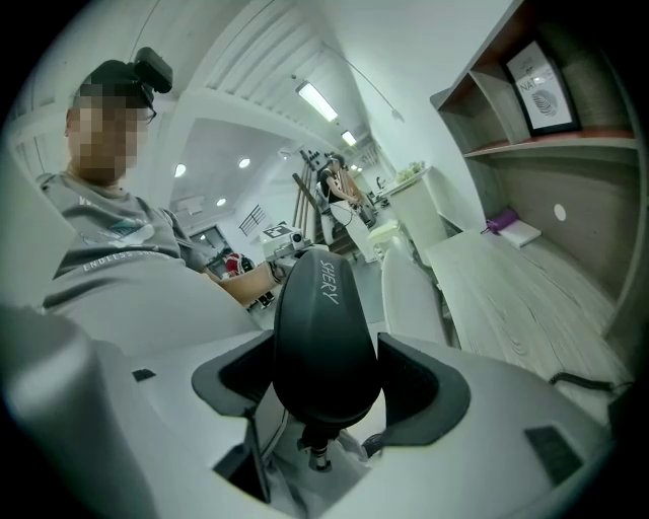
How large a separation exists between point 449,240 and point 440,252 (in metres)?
0.100

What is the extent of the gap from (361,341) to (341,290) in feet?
0.126

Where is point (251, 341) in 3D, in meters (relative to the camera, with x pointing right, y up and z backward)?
(-0.045, -0.049, -0.082)

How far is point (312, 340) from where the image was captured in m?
0.089

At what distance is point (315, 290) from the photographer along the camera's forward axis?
0.106 meters

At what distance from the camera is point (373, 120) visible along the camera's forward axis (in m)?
2.040

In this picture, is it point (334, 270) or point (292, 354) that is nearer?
point (292, 354)

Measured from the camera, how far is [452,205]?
110.9 centimetres

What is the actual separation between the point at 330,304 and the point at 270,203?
12.543ft

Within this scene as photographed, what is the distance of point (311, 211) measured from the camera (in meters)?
4.393

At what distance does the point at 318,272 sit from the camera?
0.380 ft

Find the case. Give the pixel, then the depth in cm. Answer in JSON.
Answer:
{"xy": [326, 334], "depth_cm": 9.2}

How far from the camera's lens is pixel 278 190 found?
3.787 meters

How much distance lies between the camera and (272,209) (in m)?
3.372

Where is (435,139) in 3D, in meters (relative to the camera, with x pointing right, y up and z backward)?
(0.760, 0.834, -0.756)

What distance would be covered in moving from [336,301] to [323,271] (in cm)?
2.6

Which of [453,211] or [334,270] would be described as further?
[453,211]

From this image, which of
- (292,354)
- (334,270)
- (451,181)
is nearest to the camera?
(292,354)
